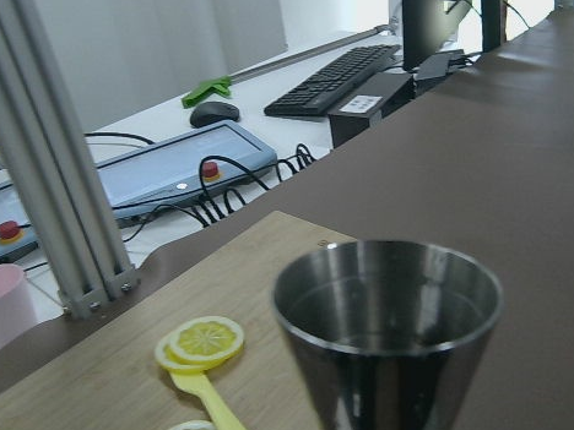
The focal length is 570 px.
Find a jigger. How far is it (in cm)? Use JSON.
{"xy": [388, 322], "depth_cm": 14.4}
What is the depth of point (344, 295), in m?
0.140
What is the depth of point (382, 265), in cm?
14.2
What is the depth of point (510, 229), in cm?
53.7
